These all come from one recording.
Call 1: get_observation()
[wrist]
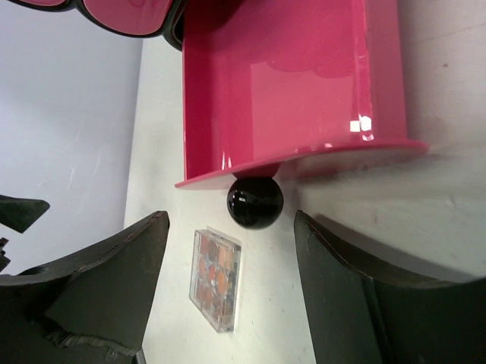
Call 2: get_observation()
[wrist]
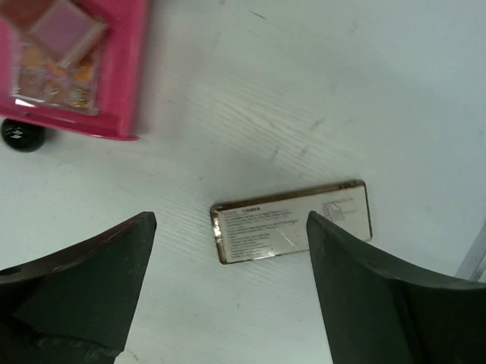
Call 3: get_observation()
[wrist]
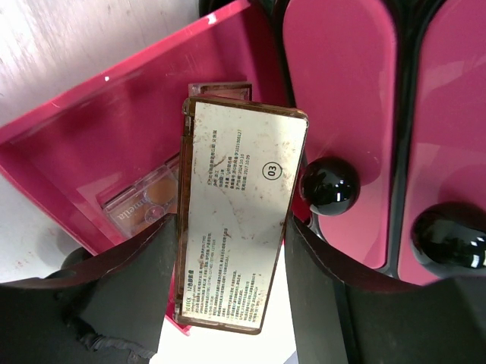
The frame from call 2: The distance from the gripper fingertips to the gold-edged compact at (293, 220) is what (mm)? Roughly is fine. 106
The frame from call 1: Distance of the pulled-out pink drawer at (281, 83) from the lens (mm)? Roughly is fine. 173
